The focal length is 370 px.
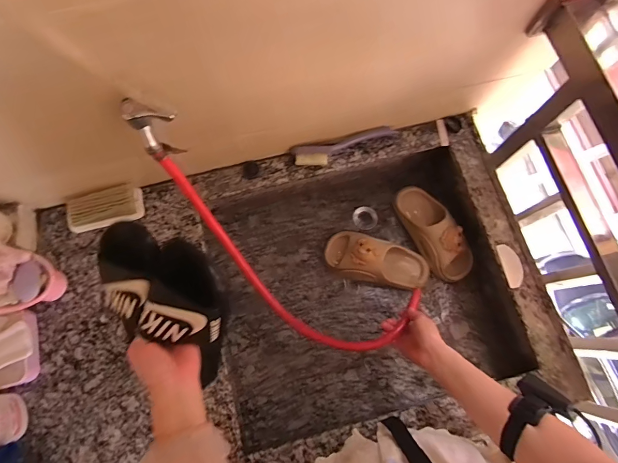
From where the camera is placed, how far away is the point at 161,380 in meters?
0.432

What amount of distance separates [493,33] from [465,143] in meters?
0.211

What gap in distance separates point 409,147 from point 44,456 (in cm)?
87.1

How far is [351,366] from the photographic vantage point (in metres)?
0.833

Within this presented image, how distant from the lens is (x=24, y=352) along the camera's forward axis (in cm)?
61.6

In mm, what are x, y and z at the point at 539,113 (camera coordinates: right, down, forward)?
(393, -201, 631)

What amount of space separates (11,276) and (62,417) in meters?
0.254

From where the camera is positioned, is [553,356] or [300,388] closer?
[553,356]

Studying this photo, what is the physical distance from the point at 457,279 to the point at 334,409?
397mm

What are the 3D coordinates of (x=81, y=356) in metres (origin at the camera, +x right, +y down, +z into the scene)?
(-0.402, 0.222, 0.654)

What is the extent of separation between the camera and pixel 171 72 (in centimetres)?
49.2

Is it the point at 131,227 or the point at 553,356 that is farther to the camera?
the point at 553,356

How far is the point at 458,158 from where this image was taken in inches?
30.72

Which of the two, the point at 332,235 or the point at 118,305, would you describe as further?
the point at 332,235

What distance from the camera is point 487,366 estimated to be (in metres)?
0.819

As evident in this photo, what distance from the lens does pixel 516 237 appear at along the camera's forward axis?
0.733m

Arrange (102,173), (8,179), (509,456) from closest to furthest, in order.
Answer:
(509,456) < (8,179) < (102,173)

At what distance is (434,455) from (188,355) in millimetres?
330

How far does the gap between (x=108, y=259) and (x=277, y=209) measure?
445mm

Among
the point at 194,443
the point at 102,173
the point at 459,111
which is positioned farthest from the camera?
the point at 459,111

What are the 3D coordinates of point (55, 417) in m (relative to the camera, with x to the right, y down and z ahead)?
(-0.431, 0.317, 0.630)

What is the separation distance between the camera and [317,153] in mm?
759

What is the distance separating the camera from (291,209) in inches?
35.48
